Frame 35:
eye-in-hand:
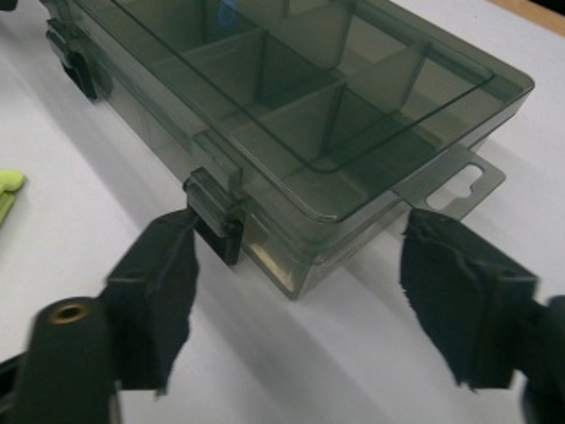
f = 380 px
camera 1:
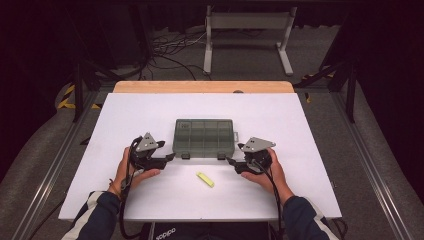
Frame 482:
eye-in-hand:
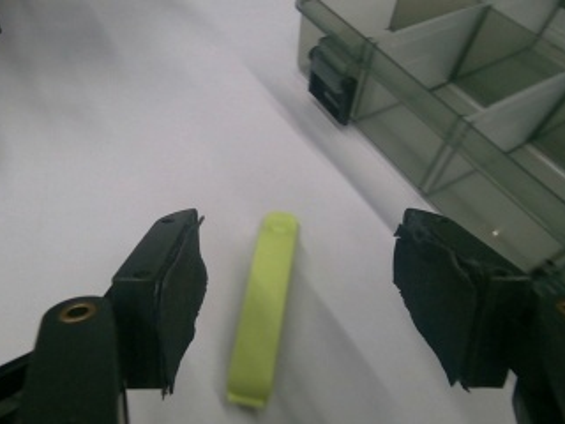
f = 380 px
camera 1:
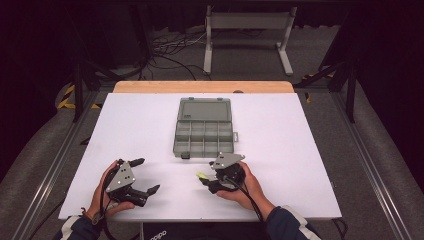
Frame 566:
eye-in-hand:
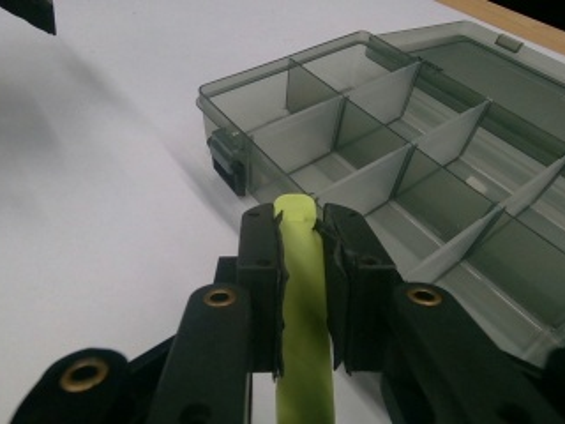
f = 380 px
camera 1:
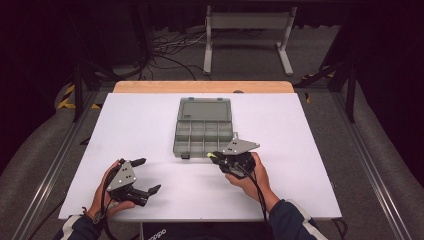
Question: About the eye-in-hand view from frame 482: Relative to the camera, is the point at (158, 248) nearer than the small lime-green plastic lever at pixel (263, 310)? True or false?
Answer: true

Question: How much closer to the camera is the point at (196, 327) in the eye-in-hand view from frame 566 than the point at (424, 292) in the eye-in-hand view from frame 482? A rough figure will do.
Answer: 23 mm

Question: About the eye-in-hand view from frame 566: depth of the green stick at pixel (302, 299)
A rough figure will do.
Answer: about 92 mm

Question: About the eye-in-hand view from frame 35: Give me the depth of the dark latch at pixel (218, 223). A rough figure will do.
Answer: about 124 mm

